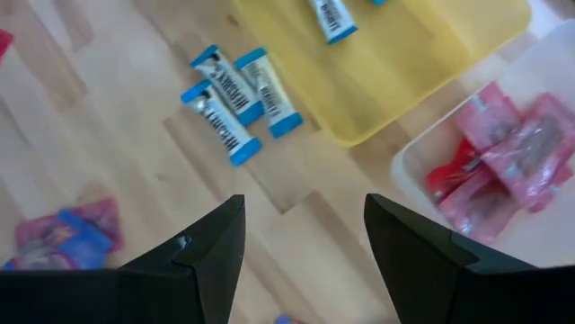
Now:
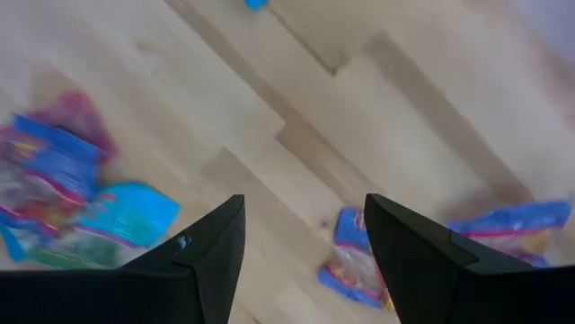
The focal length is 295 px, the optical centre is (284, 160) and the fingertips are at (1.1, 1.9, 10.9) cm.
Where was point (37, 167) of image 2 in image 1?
[63, 249]
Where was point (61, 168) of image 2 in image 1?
[80, 251]
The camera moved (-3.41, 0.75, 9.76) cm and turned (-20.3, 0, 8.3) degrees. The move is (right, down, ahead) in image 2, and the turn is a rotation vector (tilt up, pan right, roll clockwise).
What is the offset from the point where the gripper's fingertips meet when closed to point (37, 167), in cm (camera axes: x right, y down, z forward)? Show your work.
Match in image 1: (63, 249)
Lens distortion: small
Without the rotation = (63, 249) rotated by (20.3, 0, -8.3) degrees = (83, 171)
Disparity in x = 83 − 37 = 46 px
Pixels from centre = 83 − 284 = -201 px
Depth = (focal length × move right − pixels from centre × move ahead) ÷ disparity = (295 × (-3.41) − (-201) × 9.76) ÷ 46 = (-1005.95 − (-1961.76)) ÷ 46 = 955.81 ÷ 46 = 20.8 cm
Right of the camera ≈ -17.7 cm
Down from the camera ≈ 0.5 cm
Offset = (right, down, depth) − fingertips = (-17.7, 0.5, 20.8) − (1.1, 1.9, 10.9) = (-18.8, -1.4, 9.9) cm
Would closing now pinch that exact spot? no
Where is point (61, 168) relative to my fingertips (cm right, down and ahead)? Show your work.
Match in image 1: (80, 251)
Lens distortion: small
Without the rotation = (80, 251) rotated by (20.3, 0, -8.3) degrees = (99, 171)
Disparity in x = 99 − 61 = 38 px
Pixels from centre = 99 − 284 = -185 px
Depth = (focal length × move right − pixels from centre × move ahead) ÷ disparity = (295 × (-3.41) − (-185) × 9.76) ÷ 38 = (-1005.95 − (-1805.6)) ÷ 38 = 799.65 ÷ 38 = 21.0 cm
Right of the camera ≈ -16.1 cm
Down from the camera ≈ 0.6 cm
Offset = (right, down, depth) − fingertips = (-16.1, 0.6, 21.0) − (1.1, 1.9, 10.9) = (-17.2, -1.3, 10.1) cm
Would closing now pinch that exact spot? no
